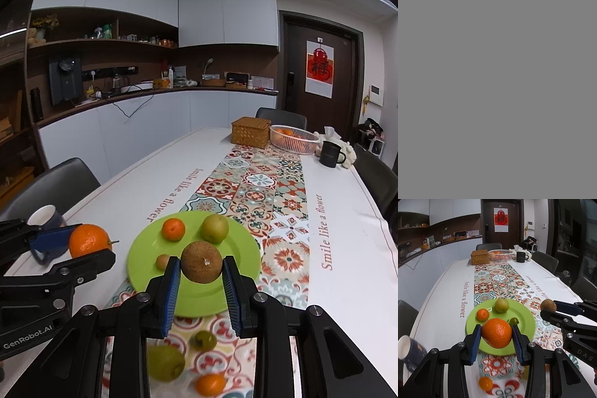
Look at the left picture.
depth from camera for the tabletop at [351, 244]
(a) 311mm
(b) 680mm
a

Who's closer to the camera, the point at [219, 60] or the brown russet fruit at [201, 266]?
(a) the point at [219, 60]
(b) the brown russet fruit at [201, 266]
b

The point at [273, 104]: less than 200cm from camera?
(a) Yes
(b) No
a

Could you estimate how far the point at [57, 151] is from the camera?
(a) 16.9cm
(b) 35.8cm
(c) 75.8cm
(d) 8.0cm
c

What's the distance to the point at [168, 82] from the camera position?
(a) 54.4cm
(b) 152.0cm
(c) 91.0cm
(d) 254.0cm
b

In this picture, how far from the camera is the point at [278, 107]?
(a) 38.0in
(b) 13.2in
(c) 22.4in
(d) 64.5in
d

